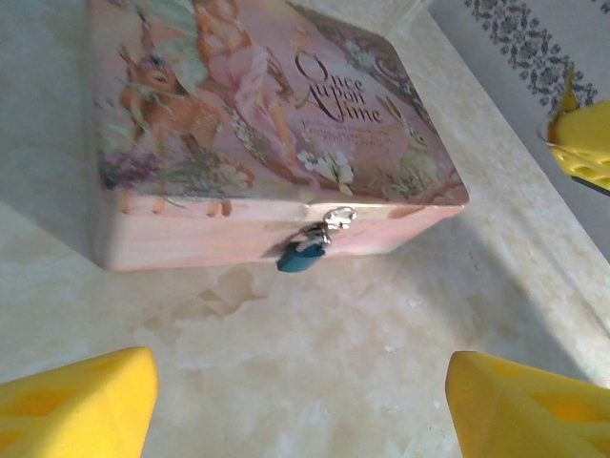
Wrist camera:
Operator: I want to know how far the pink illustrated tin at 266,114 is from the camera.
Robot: I'd say 21.0 centimeters.
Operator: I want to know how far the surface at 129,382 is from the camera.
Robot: I'd say 8.1 centimeters.
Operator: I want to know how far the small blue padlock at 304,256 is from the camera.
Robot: I'd say 23.7 centimeters.
